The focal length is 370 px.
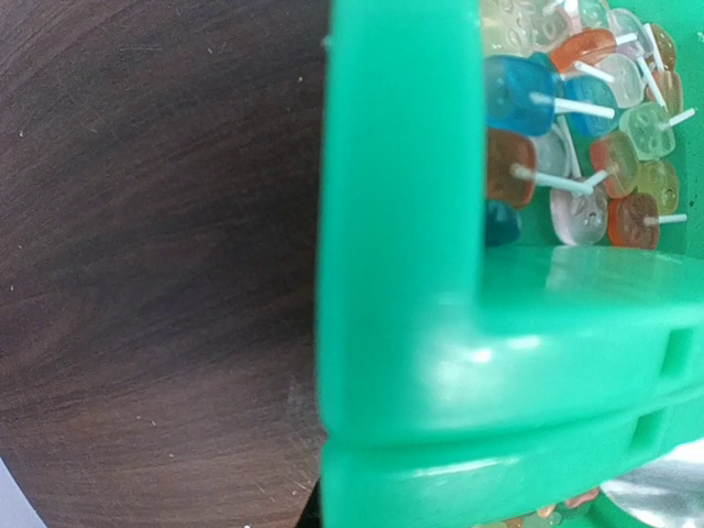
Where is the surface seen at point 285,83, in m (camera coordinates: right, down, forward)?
(-0.031, -0.079, 0.137)

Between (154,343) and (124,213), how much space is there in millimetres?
61

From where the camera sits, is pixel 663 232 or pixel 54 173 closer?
pixel 663 232

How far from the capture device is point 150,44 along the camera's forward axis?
130mm

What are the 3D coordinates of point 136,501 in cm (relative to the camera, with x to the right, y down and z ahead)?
(-13.6, 13.7, 16.7)

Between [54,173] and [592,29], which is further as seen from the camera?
[54,173]

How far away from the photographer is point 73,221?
0.142m

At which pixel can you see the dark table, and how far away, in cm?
(155, 265), 14.6 cm

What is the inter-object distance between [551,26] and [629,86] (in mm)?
38

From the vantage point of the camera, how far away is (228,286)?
0.149m

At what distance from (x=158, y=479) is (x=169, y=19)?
0.778 ft

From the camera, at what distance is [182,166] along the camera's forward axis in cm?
14.0

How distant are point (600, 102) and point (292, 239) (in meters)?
0.130

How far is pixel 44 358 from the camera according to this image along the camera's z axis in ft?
0.498

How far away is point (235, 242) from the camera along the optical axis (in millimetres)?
146

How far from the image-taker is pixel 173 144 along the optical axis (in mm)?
139

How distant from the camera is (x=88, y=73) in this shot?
131 mm

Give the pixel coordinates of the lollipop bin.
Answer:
(407, 331)

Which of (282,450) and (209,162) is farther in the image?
(282,450)
